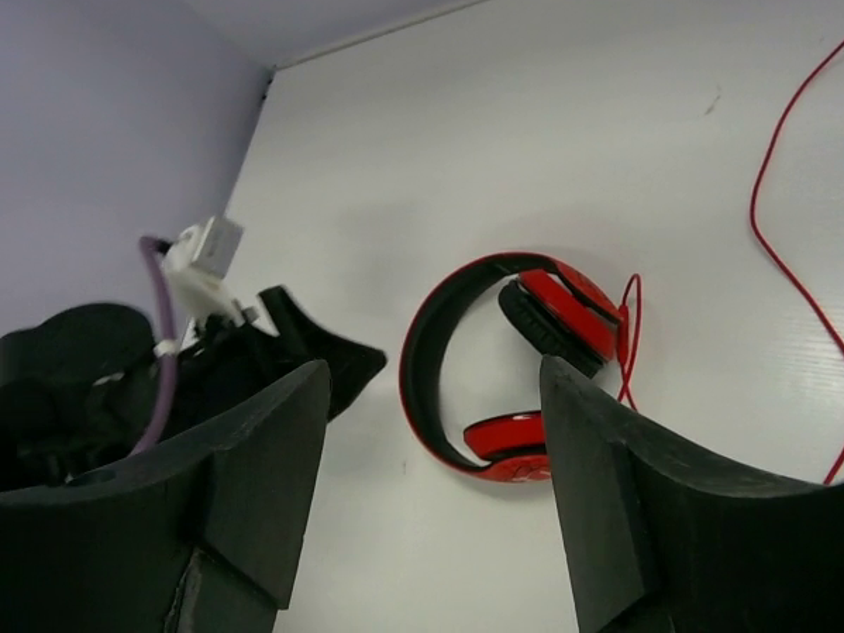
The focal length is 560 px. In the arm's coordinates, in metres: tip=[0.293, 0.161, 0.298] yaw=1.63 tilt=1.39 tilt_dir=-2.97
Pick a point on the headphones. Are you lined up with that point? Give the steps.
Headphones: pixel (555, 308)
Spot straight below the gripper: (690, 491)
Offset right in the image ≈ -0.040 m
Offset up in the image ≈ 0.105 m
Image right, in the arm's axes = (cos(yaw), sin(yaw)) = (cos(1.63), sin(1.63)) = (-0.059, 0.998)
Image up, in the arm's axes = (-sin(yaw), cos(yaw)) = (-0.998, -0.059)
Move = offset right × image right + offset up × image up = -0.040 × (-0.059, 0.998) + 0.105 × (-0.998, -0.059) = (-0.102, -0.046) m
Goal = tip + move = (0.293, 0.161) + (-0.102, -0.046) = (0.191, 0.115) m
Length of the move = √((-0.102)² + (-0.046)²) = 0.112 m
Lined up (within 0.02 m)? 0.112 ≥ 0.02, so no
